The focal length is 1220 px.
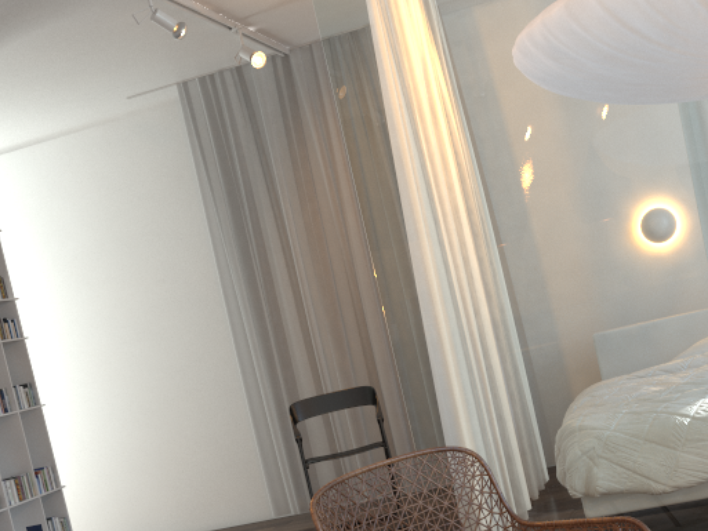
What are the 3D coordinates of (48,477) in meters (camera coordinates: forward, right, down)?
(5.66, -1.43, 0.99)

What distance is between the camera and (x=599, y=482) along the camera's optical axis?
4.03m

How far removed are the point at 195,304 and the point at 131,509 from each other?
1.47 meters

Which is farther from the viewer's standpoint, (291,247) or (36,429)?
(291,247)

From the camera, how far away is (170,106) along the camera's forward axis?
799 centimetres

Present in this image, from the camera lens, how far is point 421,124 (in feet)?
13.7

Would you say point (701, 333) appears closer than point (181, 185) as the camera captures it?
Yes

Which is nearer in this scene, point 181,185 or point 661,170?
point 661,170

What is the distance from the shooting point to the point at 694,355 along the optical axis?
395 cm

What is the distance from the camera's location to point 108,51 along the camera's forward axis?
6.55m

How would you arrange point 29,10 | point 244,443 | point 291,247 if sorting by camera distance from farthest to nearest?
point 244,443 > point 291,247 > point 29,10

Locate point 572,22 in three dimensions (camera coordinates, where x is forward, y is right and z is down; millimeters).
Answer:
(2456, 428, -472)

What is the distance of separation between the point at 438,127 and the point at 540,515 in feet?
4.45

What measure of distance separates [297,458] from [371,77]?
145 inches

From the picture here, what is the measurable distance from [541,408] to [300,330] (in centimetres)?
347

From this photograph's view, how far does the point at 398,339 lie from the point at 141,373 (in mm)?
4190

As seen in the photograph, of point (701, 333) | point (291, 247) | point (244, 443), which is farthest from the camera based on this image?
point (244, 443)

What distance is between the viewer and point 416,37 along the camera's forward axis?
13.7 feet

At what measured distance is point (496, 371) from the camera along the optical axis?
4120 mm

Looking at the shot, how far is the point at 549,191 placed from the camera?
4.07m

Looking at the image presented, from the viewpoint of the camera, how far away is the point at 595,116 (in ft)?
13.2

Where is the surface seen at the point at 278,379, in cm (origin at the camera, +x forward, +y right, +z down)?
(743, -46, 70)

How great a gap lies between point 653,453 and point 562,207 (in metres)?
0.87
